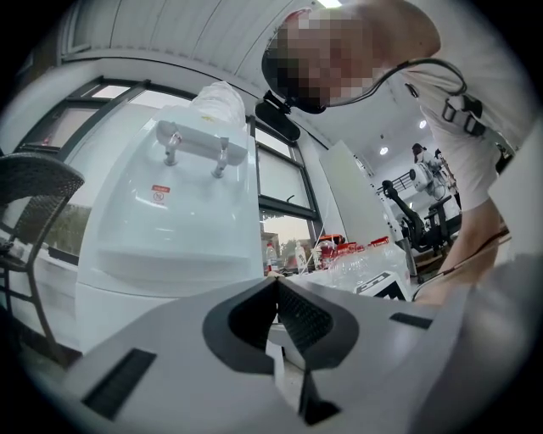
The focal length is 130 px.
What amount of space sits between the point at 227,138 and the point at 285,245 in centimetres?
111.4

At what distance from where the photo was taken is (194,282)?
0.149 metres

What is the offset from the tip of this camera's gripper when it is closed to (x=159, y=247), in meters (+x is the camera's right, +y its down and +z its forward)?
(-0.187, -0.003, 0.047)

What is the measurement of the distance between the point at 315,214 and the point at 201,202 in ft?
4.867

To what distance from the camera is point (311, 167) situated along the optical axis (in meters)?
1.794

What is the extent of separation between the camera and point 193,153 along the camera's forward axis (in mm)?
256

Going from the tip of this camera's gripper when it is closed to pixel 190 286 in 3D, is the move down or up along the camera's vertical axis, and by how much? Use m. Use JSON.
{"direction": "down", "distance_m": 0.043}

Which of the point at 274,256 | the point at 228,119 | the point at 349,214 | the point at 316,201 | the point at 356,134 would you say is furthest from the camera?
the point at 356,134

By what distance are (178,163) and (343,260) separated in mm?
793

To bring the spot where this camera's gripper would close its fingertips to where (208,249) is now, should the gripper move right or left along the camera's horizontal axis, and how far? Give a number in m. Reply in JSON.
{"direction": "left", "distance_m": 0.121}

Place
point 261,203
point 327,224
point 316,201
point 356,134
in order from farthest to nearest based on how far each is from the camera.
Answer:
point 356,134, point 316,201, point 327,224, point 261,203

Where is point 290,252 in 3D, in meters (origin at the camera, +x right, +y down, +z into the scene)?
(0.170, 0.364, 1.245)

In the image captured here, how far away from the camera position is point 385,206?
54.33 inches

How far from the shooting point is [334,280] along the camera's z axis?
0.627 meters

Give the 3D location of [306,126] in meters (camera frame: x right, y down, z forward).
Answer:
(0.608, -1.649, 2.034)

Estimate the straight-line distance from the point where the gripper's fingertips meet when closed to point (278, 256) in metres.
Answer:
1.081

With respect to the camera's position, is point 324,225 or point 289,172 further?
point 289,172

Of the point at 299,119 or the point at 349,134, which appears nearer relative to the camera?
the point at 299,119

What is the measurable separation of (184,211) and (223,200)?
0.274 feet

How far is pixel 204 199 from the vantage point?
23.7 cm

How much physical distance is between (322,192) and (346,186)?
0.322 m

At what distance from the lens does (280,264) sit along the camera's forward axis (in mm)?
1118

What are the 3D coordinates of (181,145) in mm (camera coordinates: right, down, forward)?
(-213, -164, 237)

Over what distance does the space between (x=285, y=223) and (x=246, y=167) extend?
105.6 centimetres

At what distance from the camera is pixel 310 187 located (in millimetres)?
1700

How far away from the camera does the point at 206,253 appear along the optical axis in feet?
0.648
